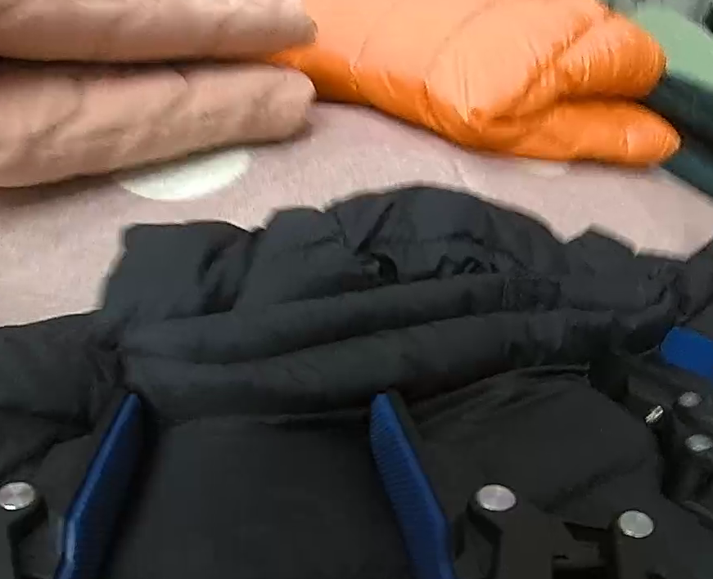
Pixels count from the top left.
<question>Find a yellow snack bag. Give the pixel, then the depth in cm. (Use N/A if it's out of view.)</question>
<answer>N/A</answer>
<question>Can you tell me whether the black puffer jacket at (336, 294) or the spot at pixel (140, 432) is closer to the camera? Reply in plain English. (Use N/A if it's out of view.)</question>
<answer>The spot at pixel (140, 432) is the nearer one.</answer>
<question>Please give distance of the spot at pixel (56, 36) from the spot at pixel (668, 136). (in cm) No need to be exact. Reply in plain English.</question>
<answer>It's about 38 centimeters.</answer>
